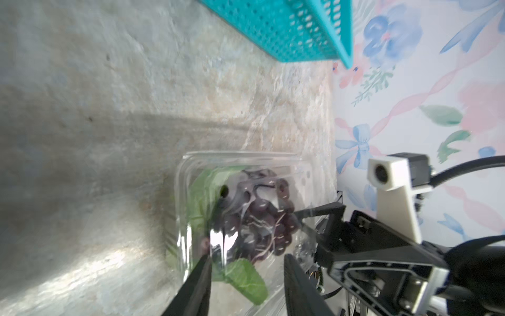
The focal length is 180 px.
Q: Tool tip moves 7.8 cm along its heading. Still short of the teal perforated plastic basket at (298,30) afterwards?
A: yes
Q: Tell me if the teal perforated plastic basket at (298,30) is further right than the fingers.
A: yes
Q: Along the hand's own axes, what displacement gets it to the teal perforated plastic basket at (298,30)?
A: 5.6 cm to the right / 12.1 cm up / 17.5 cm forward
